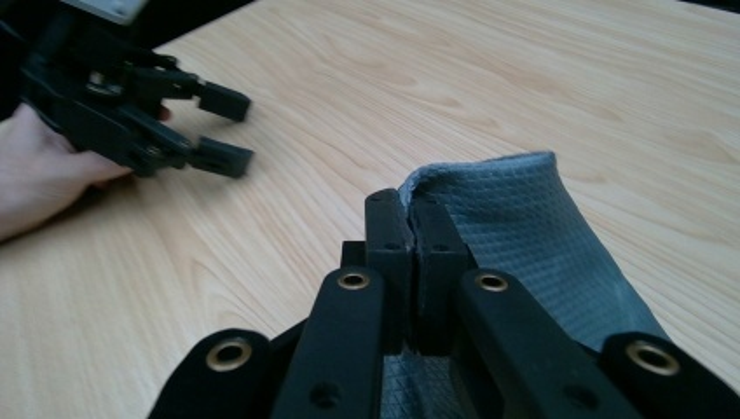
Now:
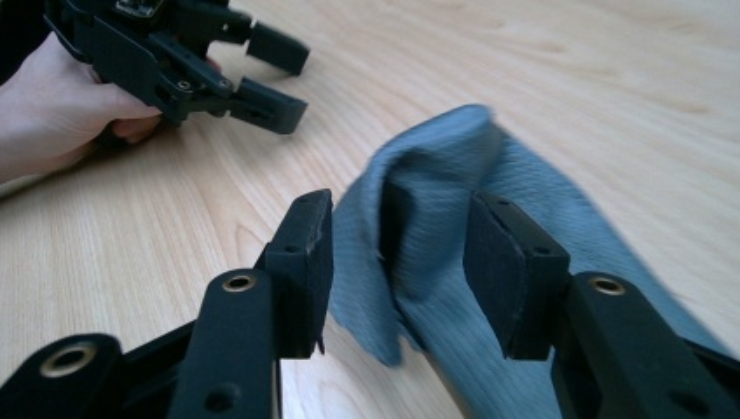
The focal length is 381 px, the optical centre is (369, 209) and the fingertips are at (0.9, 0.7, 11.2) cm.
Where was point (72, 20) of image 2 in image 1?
[50, 101]
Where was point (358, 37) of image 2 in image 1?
[296, 92]
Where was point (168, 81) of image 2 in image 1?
[140, 147]
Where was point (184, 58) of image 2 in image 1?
[149, 125]
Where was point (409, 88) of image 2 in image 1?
[338, 138]
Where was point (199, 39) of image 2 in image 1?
[153, 99]
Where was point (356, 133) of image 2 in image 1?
[294, 178]
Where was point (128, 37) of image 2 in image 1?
[102, 114]
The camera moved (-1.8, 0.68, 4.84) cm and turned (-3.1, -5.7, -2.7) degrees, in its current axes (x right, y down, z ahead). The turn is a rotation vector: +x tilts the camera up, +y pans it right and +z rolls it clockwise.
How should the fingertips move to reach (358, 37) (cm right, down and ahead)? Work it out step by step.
Same point in image 1: (296, 92)
Lens distortion: small
Corrected for the turn = (296, 92) rotated by (3.1, 5.7, 2.7) degrees = (340, 68)
Parallax in y = 68 - 37 = 31 px
Pixels from centre = 68 - 209 = -141 px
Depth = (focal length * move down - pixels from centre * move ahead) / parallax = (381 * 0.68 - (-141) * 4.84) / 31 = (259.08 - (-682.44)) / 31 = 941.52 / 31 = 30.4 cm
Right of the camera = (x - centre x) * depth / focal length = (358 - 369) * 30.4 / 381 = -0.9 cm
Down from the camera = (y - centre y) * depth / focal length = (37 - 209) * 30.4 / 381 = -13.7 cm
From the fingertips = (right, down, depth) - fingertips = (-0.9, -13.7, 30.4) - (0.9, 0.7, 11.2) = (-1.8, -14.4, 19.2) cm
Between the fingers? no
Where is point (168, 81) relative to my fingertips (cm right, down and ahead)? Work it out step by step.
Same point in image 1: (140, 147)
Lens distortion: small
Corrected for the turn = (140, 147) rotated by (3.1, 5.7, 2.7) degrees = (190, 120)
Parallax in y = 120 - 81 = 39 px
Pixels from centre = 120 - 209 = -89 px
Depth = (focal length * move down - pixels from centre * move ahead) / parallax = (381 * 0.68 - (-89) * 4.84) / 39 = (259.08 - (-430.76)) / 39 = 689.84 / 39 = 17.7 cm
Right of the camera = (x - centre x) * depth / focal length = (168 - 369) * 17.7 / 381 = -9.3 cm
Down from the camera = (y - centre y) * depth / focal length = (81 - 209) * 17.7 / 381 = -5.9 cm
From the fingertips = (right, down, depth) - fingertips = (-9.3, -5.9, 17.7) - (0.9, 0.7, 11.2) = (-10.2, -6.6, 6.5) cm
Between the fingers? no
